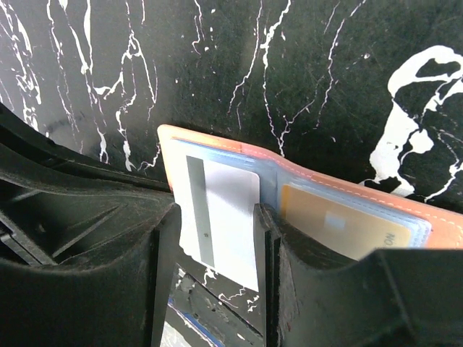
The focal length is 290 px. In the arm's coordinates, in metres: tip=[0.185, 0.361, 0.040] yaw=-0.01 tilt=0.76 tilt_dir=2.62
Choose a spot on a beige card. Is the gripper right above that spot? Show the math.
Beige card: at (351, 231)
Where the gripper would land: (233, 196)
Error right in the picture ≈ 0.064 m
Error up in the picture ≈ 0.010 m, after correcting for the viewing angle (in raw pixels, the point is below the landing spot)
Picture right, in the arm's axes = (cos(yaw), sin(yaw)) = (cos(-0.01), sin(-0.01)) = (1.000, -0.010)
Picture up, in the arm's axes = (-sin(yaw), cos(yaw)) = (0.010, 1.000)
Move = error right × picture right + error up × picture up = 0.064 × (1.000, -0.010) + 0.010 × (0.010, 1.000) = (0.064, 0.009) m
Target = tip + move = (0.185, 0.361) + (0.064, 0.009) = (0.249, 0.370) m
Distance to move = √(0.064² + 0.009²) = 0.065 m
Lined up (within 0.02 m)? 0.065 ≥ 0.02, so no
